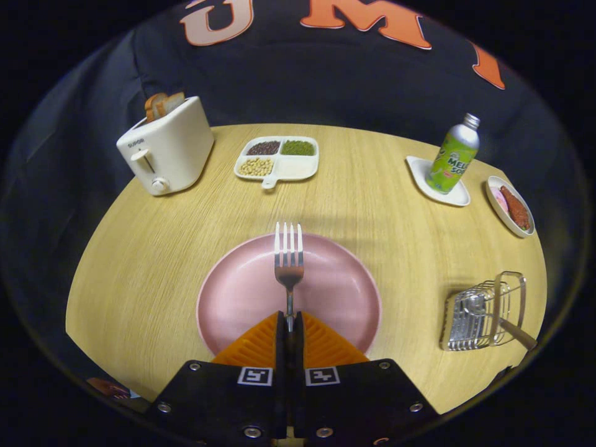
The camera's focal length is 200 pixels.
Operator: Check if the pink plate near <236, 298> is closer to camera than the point at <135, 221>. (Y/N)
Robot: Y
Operator: Guess how far the point at <361, 92> is from the lens.
Robot: 45.9 cm
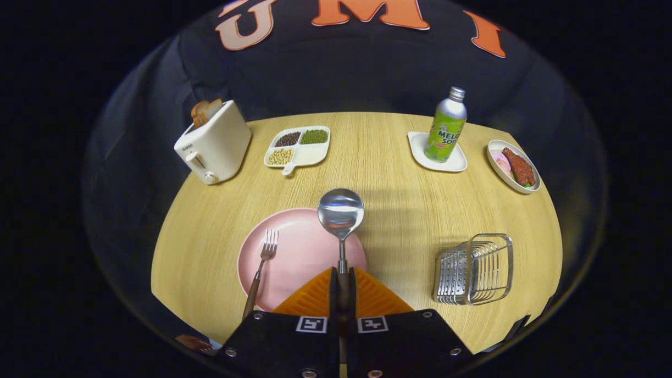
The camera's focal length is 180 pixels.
Operator: Check if the spoon near <340, 212> is closer to camera than the point at <226, 156>. (Y/N)
Robot: Y
Operator: Guess how far the point at <194, 199> is from the lens.
Robot: 38.8 cm
